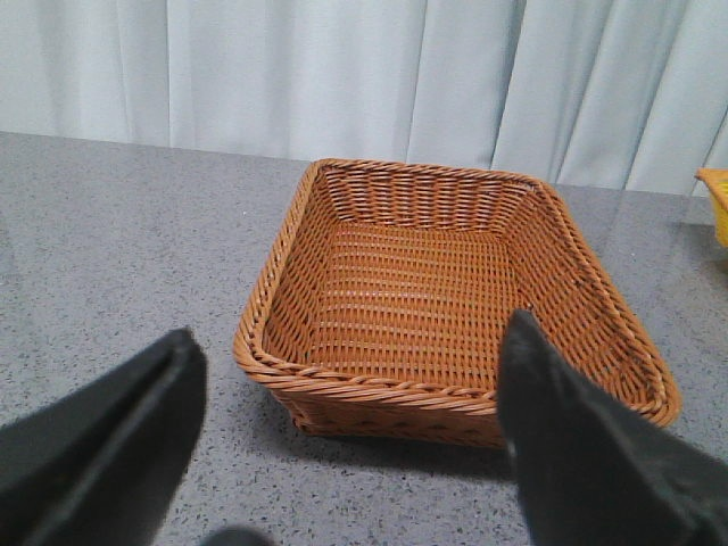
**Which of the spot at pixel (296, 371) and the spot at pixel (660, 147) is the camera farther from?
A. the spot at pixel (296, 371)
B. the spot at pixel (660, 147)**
B

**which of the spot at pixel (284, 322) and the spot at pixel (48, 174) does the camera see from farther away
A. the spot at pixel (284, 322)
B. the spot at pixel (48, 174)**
B

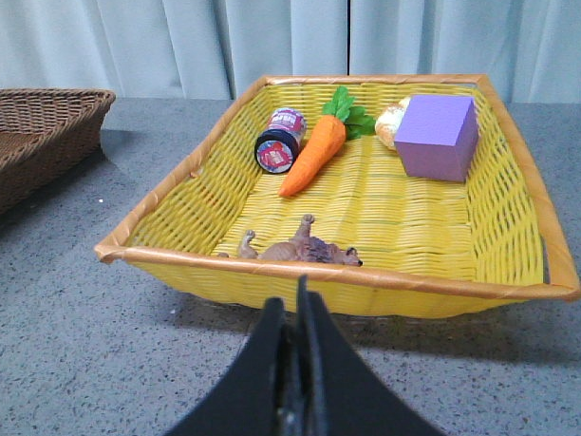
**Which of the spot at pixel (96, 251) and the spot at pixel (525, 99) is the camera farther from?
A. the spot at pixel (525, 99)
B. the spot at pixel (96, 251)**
A

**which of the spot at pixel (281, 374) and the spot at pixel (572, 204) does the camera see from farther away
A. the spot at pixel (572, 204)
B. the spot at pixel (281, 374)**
A

